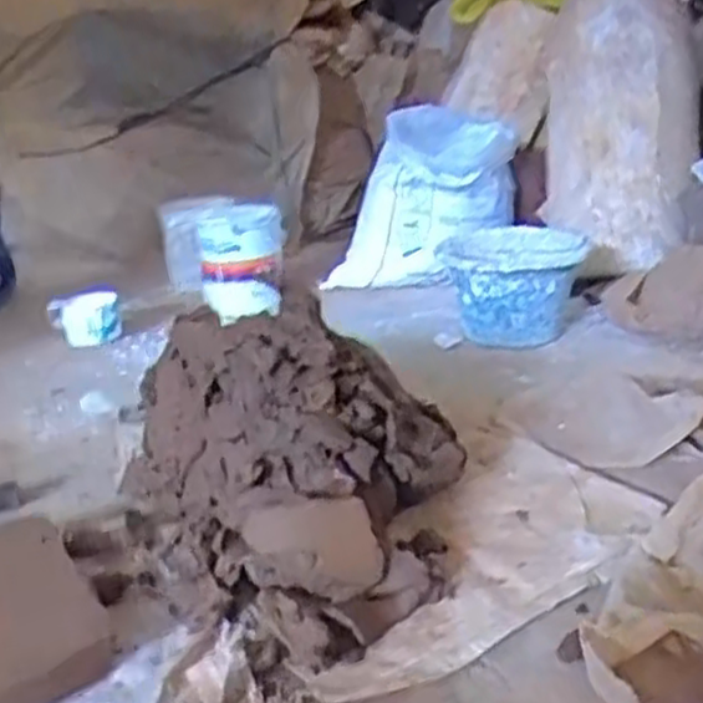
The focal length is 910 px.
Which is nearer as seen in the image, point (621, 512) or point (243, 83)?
point (621, 512)

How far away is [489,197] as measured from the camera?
1749mm

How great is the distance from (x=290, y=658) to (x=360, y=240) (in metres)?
1.114

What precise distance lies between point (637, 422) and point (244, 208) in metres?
0.927

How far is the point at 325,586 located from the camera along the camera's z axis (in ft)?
2.731

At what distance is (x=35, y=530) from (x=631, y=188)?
122.5 cm

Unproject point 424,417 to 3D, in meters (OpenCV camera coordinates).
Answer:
(0.079, 0.071, 0.979)

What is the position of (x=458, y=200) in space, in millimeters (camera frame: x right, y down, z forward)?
(199, -280, 1686)

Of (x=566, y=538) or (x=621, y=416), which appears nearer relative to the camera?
(x=566, y=538)

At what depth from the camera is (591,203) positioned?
1673 millimetres

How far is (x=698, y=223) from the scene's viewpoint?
62.04 inches

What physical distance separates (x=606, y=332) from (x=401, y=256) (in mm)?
470

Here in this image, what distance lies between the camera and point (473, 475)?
3.470ft

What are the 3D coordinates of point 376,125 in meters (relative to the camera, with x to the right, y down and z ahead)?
(0.074, -0.677, 2.706)

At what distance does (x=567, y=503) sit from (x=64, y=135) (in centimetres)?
164.2

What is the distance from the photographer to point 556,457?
110.1cm

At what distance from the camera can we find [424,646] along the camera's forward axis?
0.816 meters

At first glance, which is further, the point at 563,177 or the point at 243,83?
the point at 243,83

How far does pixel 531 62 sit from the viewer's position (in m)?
2.009

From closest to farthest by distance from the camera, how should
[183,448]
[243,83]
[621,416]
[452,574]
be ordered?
[452,574] → [183,448] → [621,416] → [243,83]

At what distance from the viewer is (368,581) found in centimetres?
84.0

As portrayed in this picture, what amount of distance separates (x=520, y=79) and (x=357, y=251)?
565 millimetres

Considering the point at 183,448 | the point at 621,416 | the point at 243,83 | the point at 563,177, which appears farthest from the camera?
the point at 243,83
